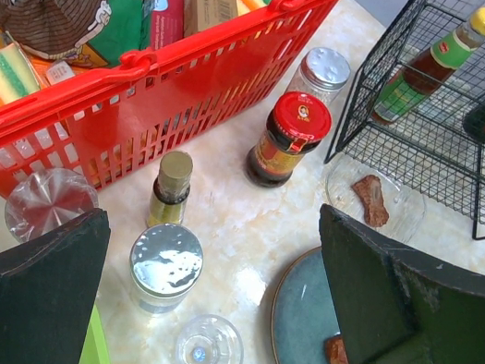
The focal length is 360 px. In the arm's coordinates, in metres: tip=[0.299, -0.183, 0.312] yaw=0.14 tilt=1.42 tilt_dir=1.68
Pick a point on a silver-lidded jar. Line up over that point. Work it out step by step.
Silver-lidded jar: pixel (165, 266)
Going straight down, the gripper lands at: (179, 294)
Error right in the image ≈ -0.012 m
Error up in the image ≈ 0.019 m
Image right, in the arm's axes = (cos(yaw), sin(yaw)) = (cos(0.14), sin(0.14)) = (0.990, 0.140)
Image up, in the arm's axes = (-sin(yaw), cos(yaw)) = (-0.140, 0.990)
Move = error right × image right + error up × image up = -0.012 × (0.990, 0.140) + 0.019 × (-0.140, 0.990) = (-0.015, 0.017) m
Target = tip + move = (0.299, -0.183) + (-0.015, 0.017) = (0.284, -0.166) m
Distance to move = √((-0.015)² + 0.017²) = 0.023 m
Lined up before moving (within 0.02 m)? 0.023 ≥ 0.02, so no
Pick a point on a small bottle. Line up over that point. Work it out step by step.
Small bottle: pixel (171, 189)
Going straight down, the gripper lands at: (179, 294)
Error right in the image ≈ -0.012 m
Error up in the image ≈ 0.095 m
Image right, in the arm's axes = (cos(yaw), sin(yaw)) = (cos(0.14), sin(0.14)) = (0.990, 0.140)
Image up, in the arm's axes = (-sin(yaw), cos(yaw)) = (-0.140, 0.990)
Move = error right × image right + error up × image up = -0.012 × (0.990, 0.140) + 0.095 × (-0.140, 0.990) = (-0.025, 0.092) m
Target = tip + move = (0.299, -0.183) + (-0.025, 0.092) = (0.274, -0.091) m
Distance to move = √((-0.025)² + 0.092²) = 0.095 m
Lined up before moving (within 0.02 m)? 0.095 ≥ 0.02, so no
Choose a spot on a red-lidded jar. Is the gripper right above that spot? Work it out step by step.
Red-lidded jar: pixel (290, 137)
Going straight down, the gripper lands at: (179, 294)
Error right in the image ≈ 0.111 m
Error up in the image ≈ 0.170 m
Image right, in the arm's axes = (cos(yaw), sin(yaw)) = (cos(0.14), sin(0.14)) = (0.990, 0.140)
Image up, in the arm's axes = (-sin(yaw), cos(yaw)) = (-0.140, 0.990)
Move = error right × image right + error up × image up = 0.111 × (0.990, 0.140) + 0.170 × (-0.140, 0.990) = (0.086, 0.184) m
Target = tip + move = (0.299, -0.183) + (0.086, 0.184) = (0.385, 0.001) m
Distance to move = √(0.086² + 0.184²) = 0.203 m
Lined up (within 0.02 m)? 0.203 ≥ 0.02, so no
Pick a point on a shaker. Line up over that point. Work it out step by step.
Shaker: pixel (321, 72)
Going straight down, the gripper lands at: (179, 294)
Error right in the image ≈ 0.148 m
Error up in the image ≈ 0.248 m
Image right, in the arm's axes = (cos(yaw), sin(yaw)) = (cos(0.14), sin(0.14)) = (0.990, 0.140)
Image up, in the arm's axes = (-sin(yaw), cos(yaw)) = (-0.140, 0.990)
Move = error right × image right + error up × image up = 0.148 × (0.990, 0.140) + 0.248 × (-0.140, 0.990) = (0.112, 0.266) m
Target = tip + move = (0.299, -0.183) + (0.112, 0.266) = (0.411, 0.083) m
Distance to move = √(0.112² + 0.266²) = 0.289 m
Lined up before moving (within 0.02 m)? 0.289 ≥ 0.02, so no
